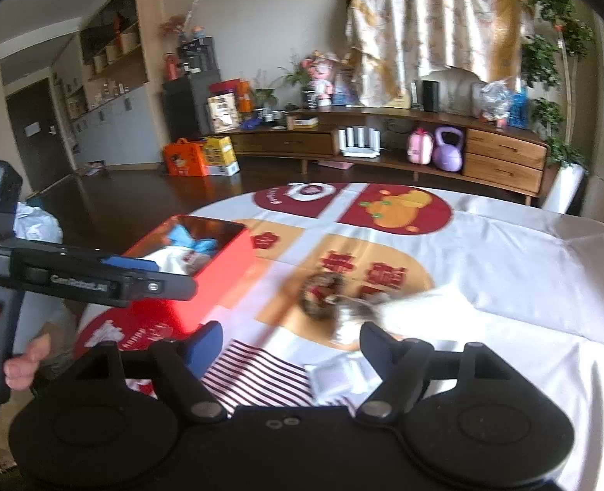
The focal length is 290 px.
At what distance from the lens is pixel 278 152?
2046mm

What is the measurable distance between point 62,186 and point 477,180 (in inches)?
213.39

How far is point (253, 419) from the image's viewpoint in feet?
0.170

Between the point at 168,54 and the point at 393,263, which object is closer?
the point at 393,263

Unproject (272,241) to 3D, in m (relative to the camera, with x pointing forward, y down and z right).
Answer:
(0.515, -0.007, -0.053)

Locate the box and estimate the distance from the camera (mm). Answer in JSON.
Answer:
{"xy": [222, 274], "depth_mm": 394}

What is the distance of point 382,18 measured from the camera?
4.424 ft

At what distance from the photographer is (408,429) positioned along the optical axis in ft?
0.152

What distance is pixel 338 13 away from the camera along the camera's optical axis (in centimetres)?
150.8

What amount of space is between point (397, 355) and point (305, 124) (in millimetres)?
1968

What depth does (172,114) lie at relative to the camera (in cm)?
229.0

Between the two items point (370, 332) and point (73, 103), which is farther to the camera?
point (73, 103)

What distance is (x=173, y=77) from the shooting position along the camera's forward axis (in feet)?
7.016

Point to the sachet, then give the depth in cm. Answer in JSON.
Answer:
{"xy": [338, 376], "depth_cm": 28.1}

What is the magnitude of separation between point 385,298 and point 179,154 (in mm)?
2457

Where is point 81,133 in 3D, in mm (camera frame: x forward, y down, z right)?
(3354, -1838, -3467)

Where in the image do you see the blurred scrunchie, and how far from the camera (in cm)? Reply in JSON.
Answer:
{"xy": [319, 297], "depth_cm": 37.9}

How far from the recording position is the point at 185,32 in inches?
78.62

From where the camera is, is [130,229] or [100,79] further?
[100,79]

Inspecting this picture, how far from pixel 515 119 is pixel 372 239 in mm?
1666
